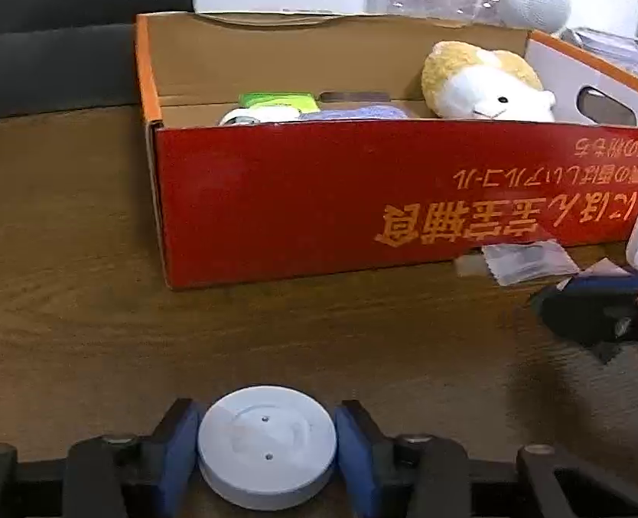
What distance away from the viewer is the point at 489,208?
241 mm

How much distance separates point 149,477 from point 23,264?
0.166 metres

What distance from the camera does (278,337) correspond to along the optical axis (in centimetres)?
20.5

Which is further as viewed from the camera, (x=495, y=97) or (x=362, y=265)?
(x=495, y=97)

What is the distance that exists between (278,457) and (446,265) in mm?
137

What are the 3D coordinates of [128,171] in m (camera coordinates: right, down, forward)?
(-0.105, -0.050, 0.304)

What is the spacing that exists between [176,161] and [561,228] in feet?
0.608

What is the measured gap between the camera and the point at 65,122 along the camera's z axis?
1.188 ft

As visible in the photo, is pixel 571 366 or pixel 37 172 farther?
pixel 37 172

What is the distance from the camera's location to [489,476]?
0.098m

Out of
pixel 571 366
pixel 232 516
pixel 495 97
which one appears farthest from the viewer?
pixel 495 97

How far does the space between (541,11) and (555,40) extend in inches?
4.20

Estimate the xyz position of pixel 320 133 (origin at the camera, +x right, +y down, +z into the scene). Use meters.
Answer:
(0.001, -0.043, 0.194)

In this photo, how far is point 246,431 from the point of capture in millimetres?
146

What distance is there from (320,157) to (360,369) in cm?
7.5

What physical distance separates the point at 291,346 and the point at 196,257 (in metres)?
0.049

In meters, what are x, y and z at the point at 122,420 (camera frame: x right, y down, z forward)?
(-0.060, 0.050, 0.165)

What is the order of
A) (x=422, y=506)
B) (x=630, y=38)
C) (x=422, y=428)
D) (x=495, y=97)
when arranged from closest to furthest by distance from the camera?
(x=422, y=506) → (x=422, y=428) → (x=495, y=97) → (x=630, y=38)

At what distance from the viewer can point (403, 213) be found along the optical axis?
22.8 centimetres

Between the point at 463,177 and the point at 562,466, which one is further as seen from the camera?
the point at 463,177

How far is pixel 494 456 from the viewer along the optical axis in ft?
0.547

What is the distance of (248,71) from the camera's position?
39.4 cm

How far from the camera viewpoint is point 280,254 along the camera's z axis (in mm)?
223
